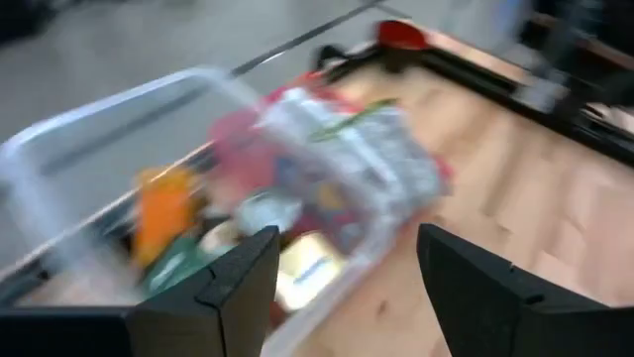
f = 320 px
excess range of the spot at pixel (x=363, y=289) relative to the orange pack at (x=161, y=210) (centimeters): 5
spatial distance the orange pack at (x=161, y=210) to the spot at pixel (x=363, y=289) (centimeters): 22
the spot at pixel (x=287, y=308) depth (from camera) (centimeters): 25
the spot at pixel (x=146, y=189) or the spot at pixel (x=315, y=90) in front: spot at pixel (x=146, y=189)
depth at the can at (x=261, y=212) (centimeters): 28
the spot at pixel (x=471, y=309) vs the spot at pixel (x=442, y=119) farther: spot at pixel (x=442, y=119)
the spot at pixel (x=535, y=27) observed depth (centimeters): 36
